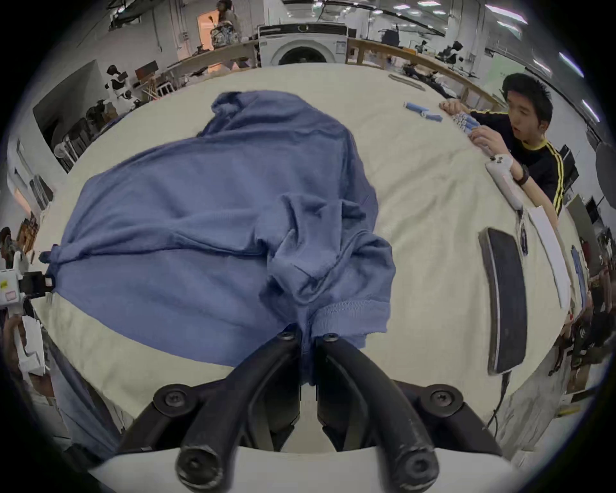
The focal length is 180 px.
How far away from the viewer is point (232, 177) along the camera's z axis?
232 millimetres

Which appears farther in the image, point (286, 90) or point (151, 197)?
point (286, 90)

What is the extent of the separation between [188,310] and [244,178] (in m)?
0.182

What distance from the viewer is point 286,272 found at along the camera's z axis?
6.48 inches

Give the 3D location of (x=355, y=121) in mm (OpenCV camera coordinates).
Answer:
(78, -202, 245)

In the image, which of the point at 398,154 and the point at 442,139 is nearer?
the point at 398,154

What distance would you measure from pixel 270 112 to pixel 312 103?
81 mm

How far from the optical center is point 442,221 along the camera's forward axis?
6.13 inches

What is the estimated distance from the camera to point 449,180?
0.186 meters

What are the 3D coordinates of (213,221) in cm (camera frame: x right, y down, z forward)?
(-11.3, -3.0, 19.9)

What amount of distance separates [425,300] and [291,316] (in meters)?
0.120

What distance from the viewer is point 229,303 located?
0.562 ft

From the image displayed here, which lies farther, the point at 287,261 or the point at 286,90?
the point at 286,90

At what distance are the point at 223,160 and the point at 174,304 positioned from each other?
0.217 m

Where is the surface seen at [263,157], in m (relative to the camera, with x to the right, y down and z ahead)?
(-0.066, -0.132, 0.245)

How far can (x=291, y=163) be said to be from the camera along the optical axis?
0.787 feet

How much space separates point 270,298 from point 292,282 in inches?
1.20

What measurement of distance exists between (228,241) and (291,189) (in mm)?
101

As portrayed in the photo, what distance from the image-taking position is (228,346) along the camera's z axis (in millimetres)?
157

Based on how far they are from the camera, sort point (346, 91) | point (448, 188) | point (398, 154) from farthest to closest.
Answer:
point (346, 91), point (398, 154), point (448, 188)

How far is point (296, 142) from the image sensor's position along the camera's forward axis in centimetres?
25.5

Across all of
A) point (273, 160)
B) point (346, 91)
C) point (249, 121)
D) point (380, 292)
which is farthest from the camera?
point (346, 91)

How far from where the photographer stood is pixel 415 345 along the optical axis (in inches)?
4.26
